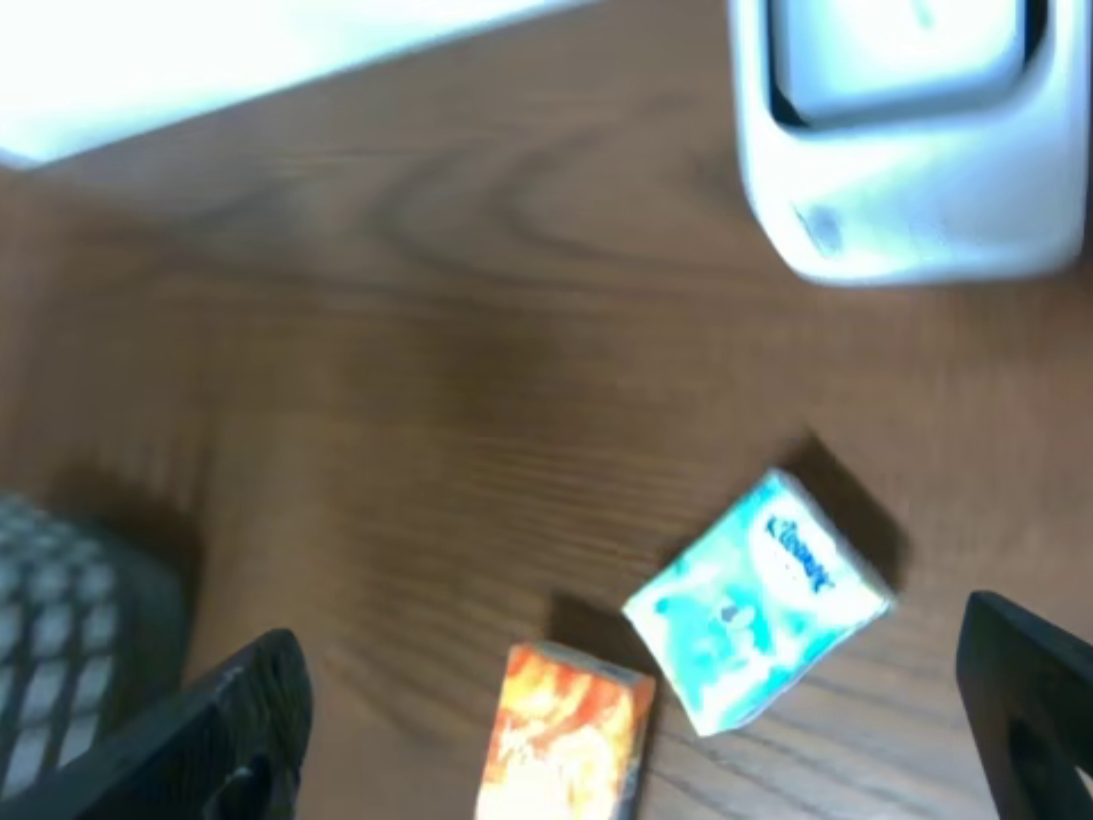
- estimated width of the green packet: 7 centimeters
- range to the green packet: 23 centimeters
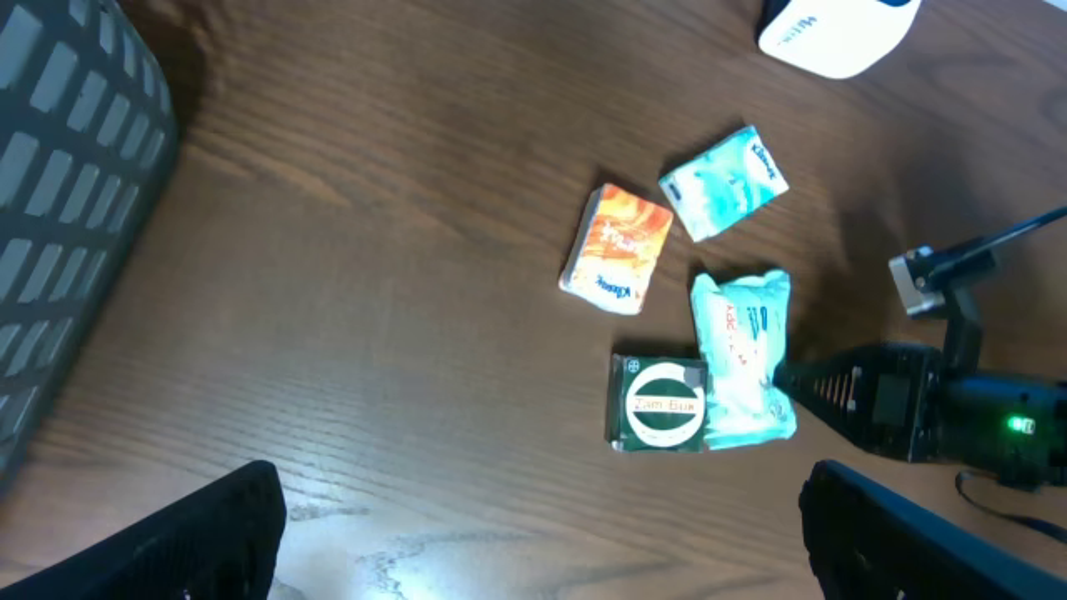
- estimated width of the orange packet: 5 centimeters
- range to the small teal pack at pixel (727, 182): 37 centimeters
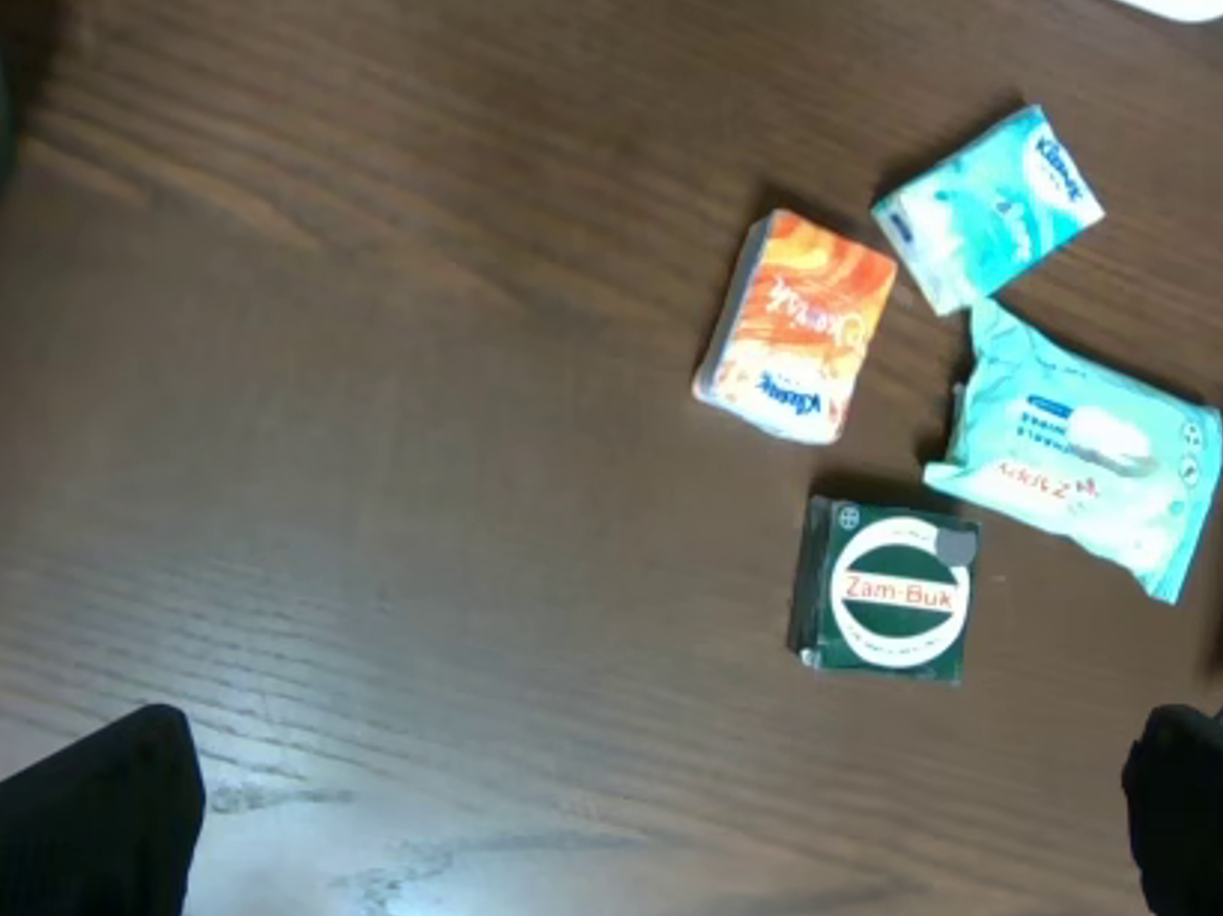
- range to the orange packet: 35 centimeters
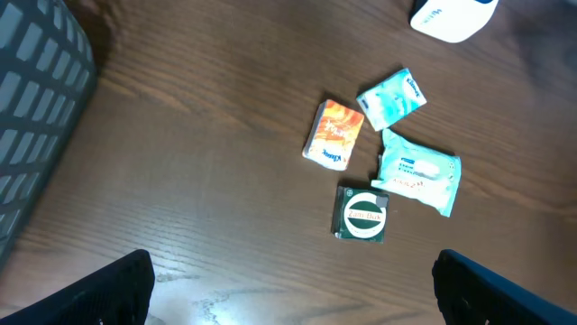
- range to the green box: 36 centimeters
